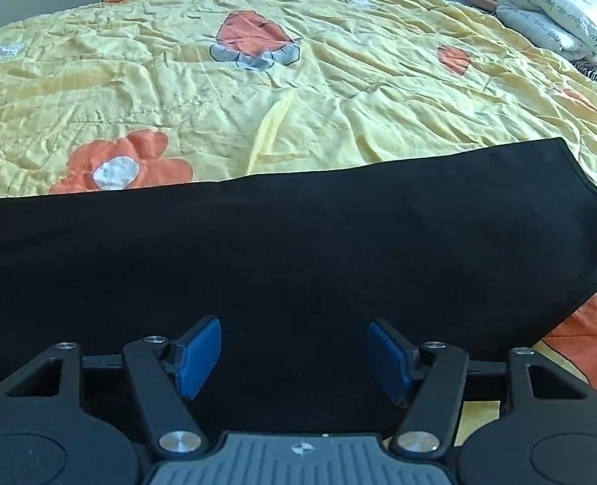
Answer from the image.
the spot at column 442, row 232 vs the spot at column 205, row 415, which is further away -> the spot at column 442, row 232
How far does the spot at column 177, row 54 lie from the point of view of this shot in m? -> about 0.375m
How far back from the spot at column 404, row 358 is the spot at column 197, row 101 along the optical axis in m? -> about 0.220m
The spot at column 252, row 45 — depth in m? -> about 0.401m
